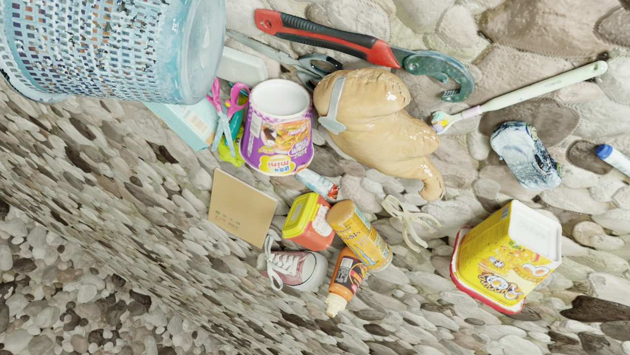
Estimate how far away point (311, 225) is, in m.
0.782
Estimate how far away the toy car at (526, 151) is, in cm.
52.7
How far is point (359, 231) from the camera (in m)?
0.784
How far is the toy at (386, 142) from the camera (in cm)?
57.0
